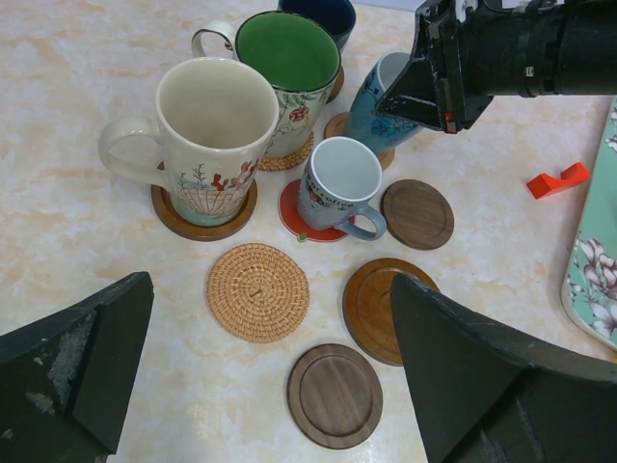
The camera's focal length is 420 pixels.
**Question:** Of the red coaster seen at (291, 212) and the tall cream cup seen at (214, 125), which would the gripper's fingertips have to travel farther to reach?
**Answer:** red coaster

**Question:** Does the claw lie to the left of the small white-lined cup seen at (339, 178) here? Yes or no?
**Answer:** yes

